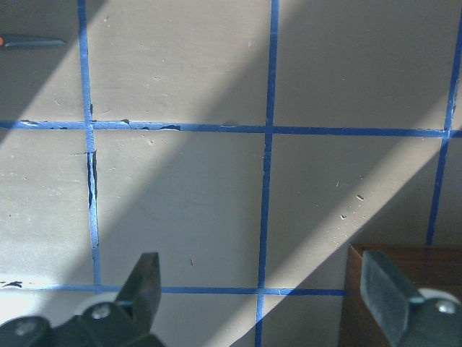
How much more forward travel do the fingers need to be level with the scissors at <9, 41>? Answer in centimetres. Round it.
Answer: 29 centimetres
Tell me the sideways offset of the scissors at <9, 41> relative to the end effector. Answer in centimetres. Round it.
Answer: Left by 30 centimetres
